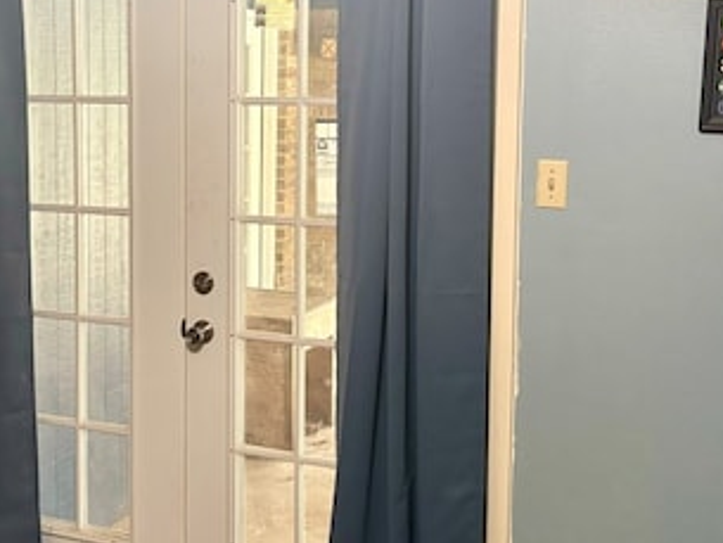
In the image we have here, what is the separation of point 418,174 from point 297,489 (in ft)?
3.04

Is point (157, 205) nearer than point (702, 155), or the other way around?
point (702, 155)

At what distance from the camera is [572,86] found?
2.48 m

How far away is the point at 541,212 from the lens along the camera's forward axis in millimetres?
2540

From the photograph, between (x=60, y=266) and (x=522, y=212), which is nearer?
(x=522, y=212)

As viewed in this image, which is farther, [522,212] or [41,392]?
[41,392]

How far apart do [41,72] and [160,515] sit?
1.29m

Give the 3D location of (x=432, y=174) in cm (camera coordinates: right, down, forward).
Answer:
(16, -22, 249)

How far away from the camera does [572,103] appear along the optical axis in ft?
8.15

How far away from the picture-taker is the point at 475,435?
8.56 feet

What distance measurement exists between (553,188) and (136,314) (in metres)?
1.18

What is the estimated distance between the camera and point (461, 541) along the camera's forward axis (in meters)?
2.64

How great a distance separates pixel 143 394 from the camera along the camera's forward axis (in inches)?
117

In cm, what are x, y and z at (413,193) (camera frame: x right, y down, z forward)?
(12, -18, 252)

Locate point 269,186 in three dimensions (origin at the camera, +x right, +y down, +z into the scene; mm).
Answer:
(-239, -220, 2767)

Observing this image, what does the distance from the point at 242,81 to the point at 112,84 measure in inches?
15.6

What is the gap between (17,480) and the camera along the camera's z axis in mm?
2988

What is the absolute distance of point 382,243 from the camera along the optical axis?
2.53 metres

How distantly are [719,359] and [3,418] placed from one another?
1833 millimetres

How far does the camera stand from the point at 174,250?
2.88 m

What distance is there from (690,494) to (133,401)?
1.43 metres
